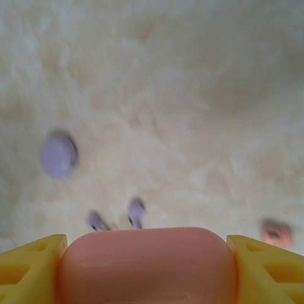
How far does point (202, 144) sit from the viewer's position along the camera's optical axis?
218 mm

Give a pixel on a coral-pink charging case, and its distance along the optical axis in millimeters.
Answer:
(146, 266), 70 millimeters

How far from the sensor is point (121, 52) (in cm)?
25.1

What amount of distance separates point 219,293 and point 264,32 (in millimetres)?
190

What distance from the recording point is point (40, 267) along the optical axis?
0.222 feet

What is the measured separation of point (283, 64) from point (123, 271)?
186 millimetres

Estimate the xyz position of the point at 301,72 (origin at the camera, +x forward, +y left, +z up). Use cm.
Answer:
(18.1, -10.7, 5.7)

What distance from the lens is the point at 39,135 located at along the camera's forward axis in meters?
0.316

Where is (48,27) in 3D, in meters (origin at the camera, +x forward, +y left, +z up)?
(0.298, 0.126, 0.151)

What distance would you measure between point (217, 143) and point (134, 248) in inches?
6.12

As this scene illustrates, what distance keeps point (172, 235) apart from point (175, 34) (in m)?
0.197

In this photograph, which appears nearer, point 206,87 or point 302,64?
point 302,64

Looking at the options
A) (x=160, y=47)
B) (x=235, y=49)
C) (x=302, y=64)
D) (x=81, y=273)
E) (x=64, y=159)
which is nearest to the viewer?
(x=81, y=273)

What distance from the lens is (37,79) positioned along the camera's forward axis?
31.2 cm

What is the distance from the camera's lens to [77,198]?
0.955 feet

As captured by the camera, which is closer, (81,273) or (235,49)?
(81,273)

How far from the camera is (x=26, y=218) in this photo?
33.9 centimetres

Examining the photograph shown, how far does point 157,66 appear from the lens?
9.19 inches
